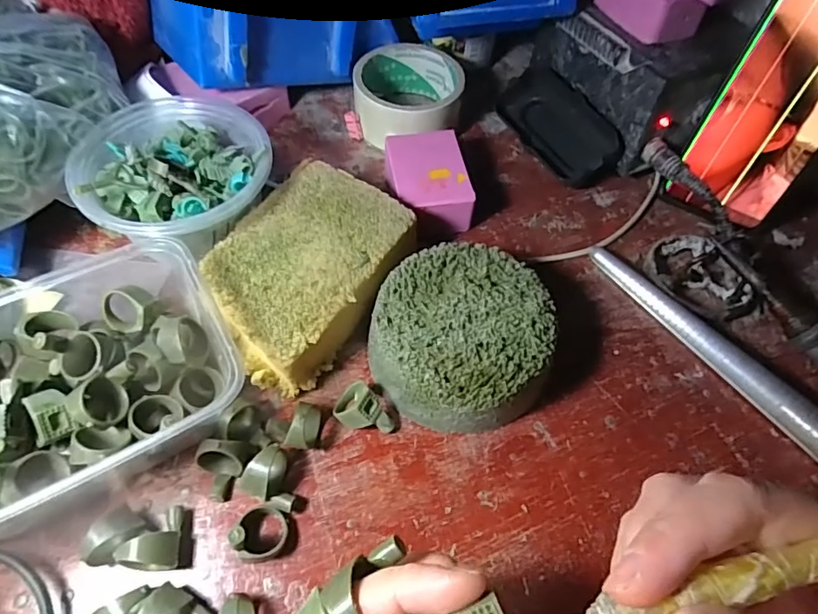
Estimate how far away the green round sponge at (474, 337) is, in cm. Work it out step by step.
Endpoints: (368, 337), (557, 337)
True size: about 11.1 cm
Size in pixels = 557 - 368 = 189 px
Focal length: about 510 px
Distance = focal length * true size / size in pixels = 510 * 11.1 / 189 = 30.0 cm
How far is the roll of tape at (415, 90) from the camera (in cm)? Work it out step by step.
Endpoints: (352, 88), (464, 88)
True size: about 9.1 cm
Size in pixels = 464 - 352 = 112 px
Distance = focal length * true size / size in pixels = 510 * 9.1 / 112 = 41.4 cm
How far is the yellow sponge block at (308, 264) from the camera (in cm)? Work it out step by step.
Endpoints: (388, 193), (252, 384)
True size: about 14.5 cm
Size in pixels = sqrt((388 - 252)^2 + (384 - 193)^2) = 234 px
Distance = focal length * true size / size in pixels = 510 * 14.5 / 234 = 31.6 cm
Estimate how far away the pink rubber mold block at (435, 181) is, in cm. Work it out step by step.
Endpoints: (451, 129), (452, 233)
True size: about 7.5 cm
Size in pixels = sqrt((452 - 451)^2 + (233 - 129)^2) = 104 px
Distance = focal length * true size / size in pixels = 510 * 7.5 / 104 = 36.8 cm
